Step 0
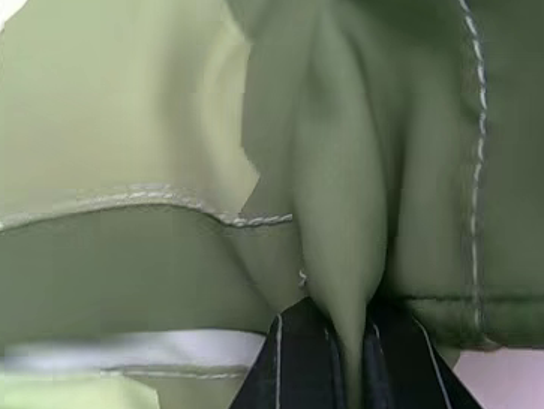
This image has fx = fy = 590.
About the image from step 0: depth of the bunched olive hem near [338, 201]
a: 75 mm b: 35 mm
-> a
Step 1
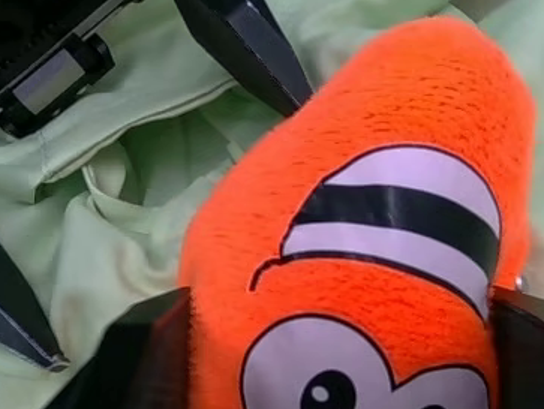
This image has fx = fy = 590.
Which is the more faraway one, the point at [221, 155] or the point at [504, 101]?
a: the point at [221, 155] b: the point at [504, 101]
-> a
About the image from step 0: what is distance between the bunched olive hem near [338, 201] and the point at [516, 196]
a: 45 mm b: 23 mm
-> b
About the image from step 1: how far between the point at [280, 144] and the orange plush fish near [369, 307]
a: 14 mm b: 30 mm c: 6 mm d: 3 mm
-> b
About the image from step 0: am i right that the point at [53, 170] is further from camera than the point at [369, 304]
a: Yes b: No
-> a
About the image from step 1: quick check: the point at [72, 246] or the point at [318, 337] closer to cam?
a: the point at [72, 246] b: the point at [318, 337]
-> b
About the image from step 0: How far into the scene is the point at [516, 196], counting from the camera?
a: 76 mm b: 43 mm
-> a
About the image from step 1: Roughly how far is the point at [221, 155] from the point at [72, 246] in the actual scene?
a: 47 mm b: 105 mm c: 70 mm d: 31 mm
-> a
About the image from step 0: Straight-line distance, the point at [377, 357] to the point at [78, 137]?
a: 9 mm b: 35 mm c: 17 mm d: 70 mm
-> d
